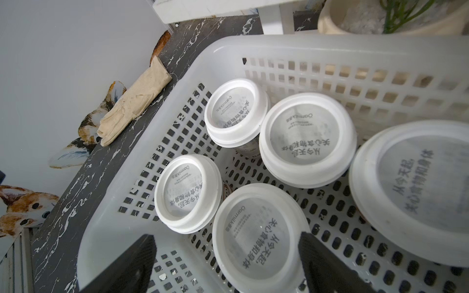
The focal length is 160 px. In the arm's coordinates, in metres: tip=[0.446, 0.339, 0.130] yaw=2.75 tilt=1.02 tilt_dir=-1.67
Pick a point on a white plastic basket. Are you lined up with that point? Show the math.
White plastic basket: at (398, 79)
Going straight down, the gripper lands at: (246, 242)
Error right in the picture ≈ 0.115 m
Error up in the picture ≈ 0.090 m
Picture right, in the arm's axes = (cos(yaw), sin(yaw)) = (cos(2.75), sin(2.75)) = (-0.924, 0.382)
Picture up, in the arm's axes = (-sin(yaw), cos(yaw)) = (-0.382, -0.924)
Move = error right × picture right + error up × picture up = 0.115 × (-0.924, 0.382) + 0.090 × (-0.382, -0.924) = (-0.141, -0.039) m
New position = tip + move = (0.446, 0.339) + (-0.141, -0.039) = (0.305, 0.300) m
Distance to move = √((-0.141)² + (-0.039)²) = 0.146 m
Lined up (within 0.02 m)? 0.146 ≥ 0.02, so no
